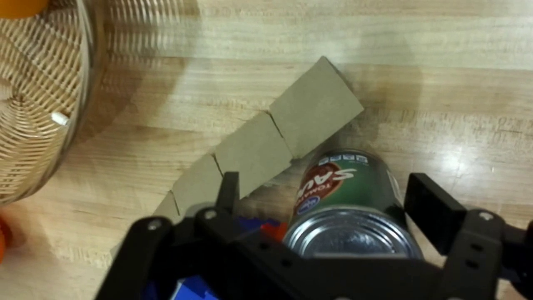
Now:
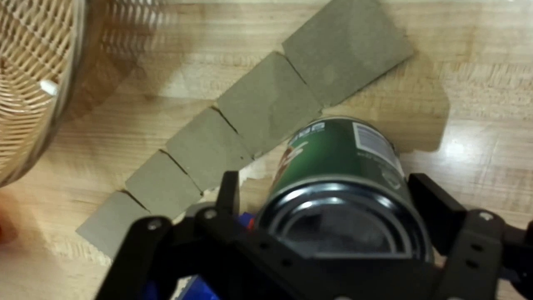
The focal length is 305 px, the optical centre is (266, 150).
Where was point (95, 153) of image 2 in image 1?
[95, 171]
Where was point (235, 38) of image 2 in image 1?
[207, 84]
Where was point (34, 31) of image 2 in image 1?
[48, 74]
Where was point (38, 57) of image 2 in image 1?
[51, 94]
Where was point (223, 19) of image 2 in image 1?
[197, 70]
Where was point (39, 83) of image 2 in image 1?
[50, 114]
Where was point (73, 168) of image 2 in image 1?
[76, 183]
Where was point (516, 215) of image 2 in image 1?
hidden
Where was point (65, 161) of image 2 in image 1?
[70, 178]
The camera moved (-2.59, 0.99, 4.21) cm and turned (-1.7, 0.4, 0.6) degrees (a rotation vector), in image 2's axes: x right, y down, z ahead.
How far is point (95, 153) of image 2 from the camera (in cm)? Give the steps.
Same point in image 1: (95, 171)
Lens distortion: small
With the camera's turn undone = (95, 171) rotated by (1.7, -0.4, -0.6) degrees = (93, 164)
Parallax in y = 164 - 153 = 11 px
Pixels from centre = 164 - 150 = 14 px
Depth = (focal length × move down - pixels from centre × move ahead) / parallax = (305 × 0.99 - 14 × 4.21) / 11 = (301.95 - 58.94) / 11 = 243.01 / 11 = 22.1 cm
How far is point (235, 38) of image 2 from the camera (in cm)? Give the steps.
Same point in image 1: (207, 84)
Lens distortion: small
With the camera's turn undone = (207, 84) rotated by (1.7, -0.4, -0.6) degrees = (204, 75)
Parallax in y = 75 - 38 = 37 px
Pixels from centre = 75 - 150 = -75 px
Depth = (focal length × move down - pixels from centre × move ahead) / parallax = (305 × 0.99 - (-75) × 4.21) / 37 = (301.95 - (-315.75)) / 37 = 617.7 / 37 = 16.7 cm
